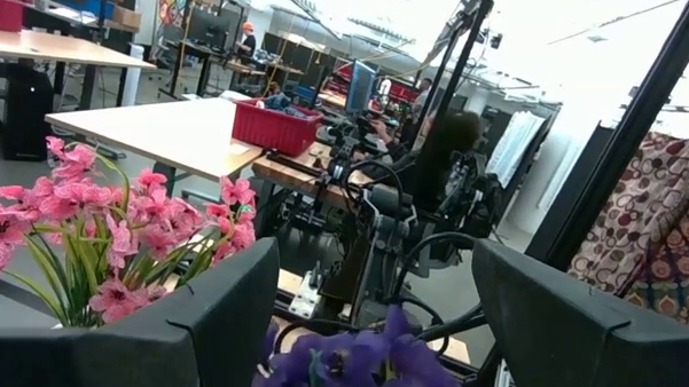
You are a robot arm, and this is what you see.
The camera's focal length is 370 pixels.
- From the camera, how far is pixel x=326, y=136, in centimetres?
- About 268.4 cm
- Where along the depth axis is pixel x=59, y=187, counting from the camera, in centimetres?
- About 28.0 cm
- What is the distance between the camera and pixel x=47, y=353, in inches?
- About 1.3 in
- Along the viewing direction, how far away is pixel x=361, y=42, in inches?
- About 197.0 in
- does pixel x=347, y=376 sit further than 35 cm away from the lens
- No
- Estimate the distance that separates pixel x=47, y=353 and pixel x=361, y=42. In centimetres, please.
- About 538.2 cm
